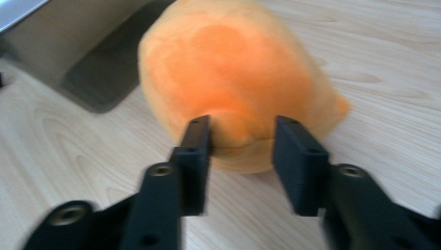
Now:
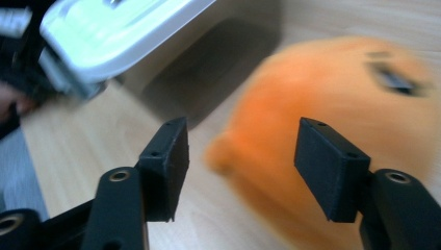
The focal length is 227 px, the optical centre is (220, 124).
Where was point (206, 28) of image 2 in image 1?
[130, 11]
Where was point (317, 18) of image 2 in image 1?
out of view
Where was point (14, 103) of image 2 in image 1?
out of view
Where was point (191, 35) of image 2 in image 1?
[116, 19]
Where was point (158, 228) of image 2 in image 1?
hidden
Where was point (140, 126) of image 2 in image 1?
[60, 112]
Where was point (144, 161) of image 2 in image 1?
on the gripper
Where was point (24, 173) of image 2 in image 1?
out of view
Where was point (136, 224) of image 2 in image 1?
on the gripper
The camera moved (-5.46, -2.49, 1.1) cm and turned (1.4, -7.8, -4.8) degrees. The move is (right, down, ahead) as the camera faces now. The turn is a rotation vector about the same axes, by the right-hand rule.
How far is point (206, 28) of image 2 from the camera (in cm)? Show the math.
Match in image 1: (130, 11)
Lens distortion: small
Corrected for the turn = (130, 11) rotated by (-1.4, 7.8, 4.8) degrees = (174, 17)
Shift in x = 174 - 206 = -32 px
Pixels from centre = 174 - 220 = -46 px
Depth = (focal length × move right - pixels from centre × move ahead) / shift = (227 × (-5.46) - (-46) × 1.1) / (-32) = (-1239.42 - (-50.6)) / (-32) = -1188.82 / (-32) = 37.2 cm
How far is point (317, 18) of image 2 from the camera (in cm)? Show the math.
Match in image 1: out of view, so can't triangulate
Estimated depth ≈ 30.4 cm
